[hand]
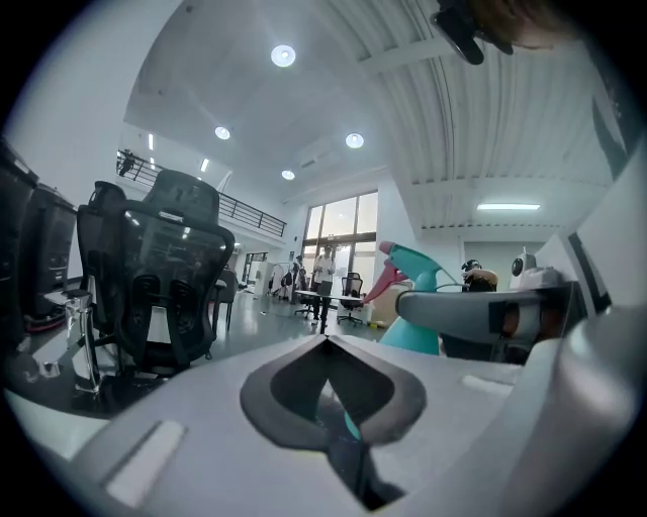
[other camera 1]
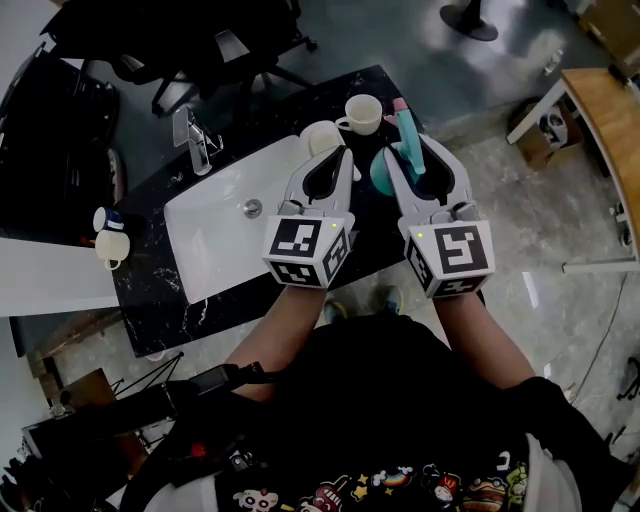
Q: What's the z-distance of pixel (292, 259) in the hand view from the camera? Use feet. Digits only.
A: 19.9
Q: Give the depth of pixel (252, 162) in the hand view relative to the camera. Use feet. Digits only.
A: 15.9
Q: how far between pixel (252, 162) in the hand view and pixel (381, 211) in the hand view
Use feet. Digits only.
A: 16.3
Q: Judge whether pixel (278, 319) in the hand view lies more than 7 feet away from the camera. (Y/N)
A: Y
